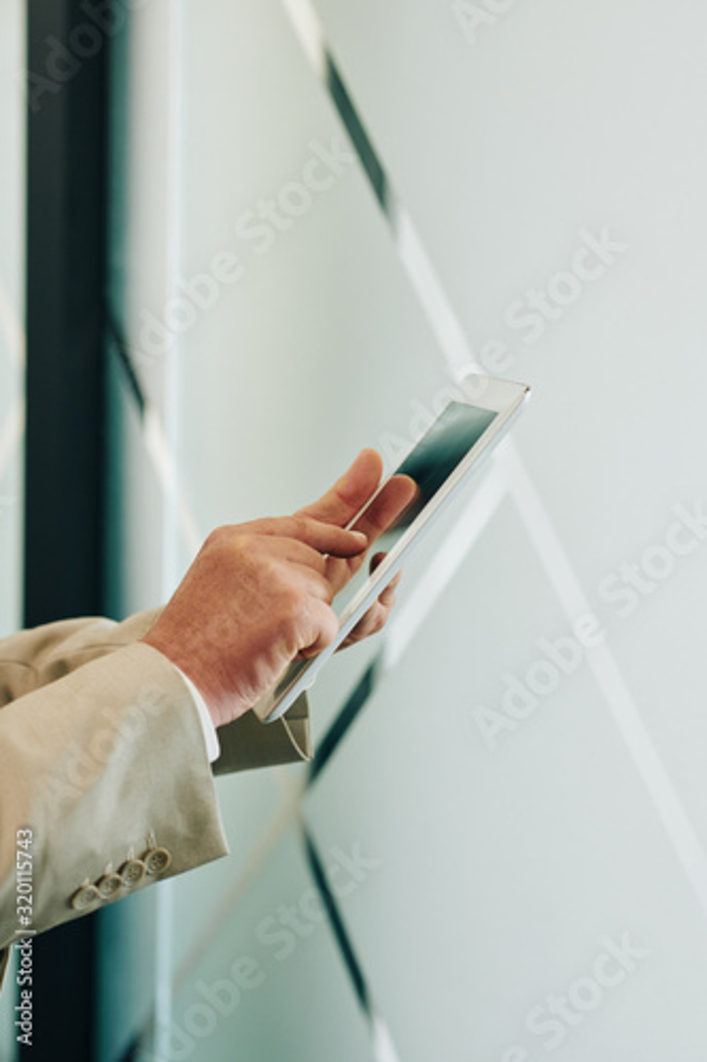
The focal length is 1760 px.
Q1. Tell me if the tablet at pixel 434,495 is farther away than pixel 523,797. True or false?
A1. false

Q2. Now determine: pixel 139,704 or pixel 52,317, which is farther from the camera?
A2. pixel 52,317

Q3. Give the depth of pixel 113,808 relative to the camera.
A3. 94.0 centimetres

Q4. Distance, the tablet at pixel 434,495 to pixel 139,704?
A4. 19.7 centimetres

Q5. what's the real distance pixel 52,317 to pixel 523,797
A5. 56.1 centimetres

